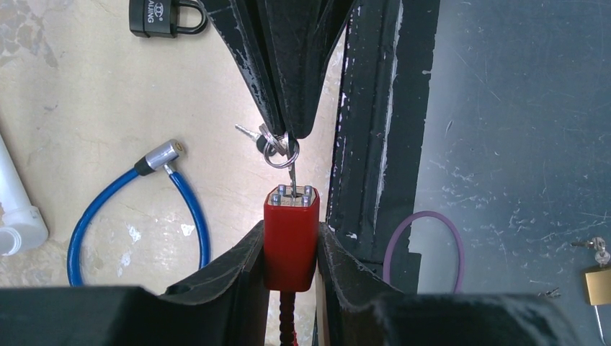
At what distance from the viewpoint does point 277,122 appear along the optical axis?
105 millimetres

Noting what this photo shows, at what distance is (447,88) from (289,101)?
14.39 inches

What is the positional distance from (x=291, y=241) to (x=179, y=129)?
34.5 centimetres

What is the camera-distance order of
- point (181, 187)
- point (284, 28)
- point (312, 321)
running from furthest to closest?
point (312, 321) → point (181, 187) → point (284, 28)

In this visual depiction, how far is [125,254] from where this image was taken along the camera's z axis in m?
0.40

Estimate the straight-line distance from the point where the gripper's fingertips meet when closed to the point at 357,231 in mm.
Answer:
271

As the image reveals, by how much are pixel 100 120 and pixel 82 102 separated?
3.2cm

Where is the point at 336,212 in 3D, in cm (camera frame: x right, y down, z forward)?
(3.4, 4.8, 40.5)

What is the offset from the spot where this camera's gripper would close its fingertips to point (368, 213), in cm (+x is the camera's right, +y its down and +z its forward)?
(8.4, 2.4, 25.6)

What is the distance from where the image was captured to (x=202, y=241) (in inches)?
15.60

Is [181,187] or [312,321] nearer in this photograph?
[181,187]

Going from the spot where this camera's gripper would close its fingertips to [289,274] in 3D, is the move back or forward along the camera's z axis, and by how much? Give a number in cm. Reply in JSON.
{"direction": "back", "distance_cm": 4.3}

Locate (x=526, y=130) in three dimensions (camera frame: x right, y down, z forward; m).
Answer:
(0.283, -0.060, 0.402)

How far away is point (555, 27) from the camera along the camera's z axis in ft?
1.30

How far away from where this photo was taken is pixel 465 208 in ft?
1.33

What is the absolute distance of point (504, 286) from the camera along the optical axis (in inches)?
16.16

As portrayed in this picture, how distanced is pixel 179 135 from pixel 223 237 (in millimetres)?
143

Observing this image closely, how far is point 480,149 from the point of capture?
0.40 metres

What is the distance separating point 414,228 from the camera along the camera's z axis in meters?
0.40

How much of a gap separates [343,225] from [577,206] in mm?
314

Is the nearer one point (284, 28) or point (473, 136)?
point (284, 28)

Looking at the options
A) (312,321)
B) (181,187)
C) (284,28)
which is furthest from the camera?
(312,321)

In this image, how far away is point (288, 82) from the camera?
0.286ft

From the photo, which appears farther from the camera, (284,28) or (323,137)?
(323,137)

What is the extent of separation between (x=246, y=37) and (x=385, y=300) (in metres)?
0.07

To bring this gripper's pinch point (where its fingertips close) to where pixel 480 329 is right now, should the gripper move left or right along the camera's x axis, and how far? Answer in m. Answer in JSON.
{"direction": "right", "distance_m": 0.025}

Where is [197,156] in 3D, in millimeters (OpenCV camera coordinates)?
(-146, -25, 400)
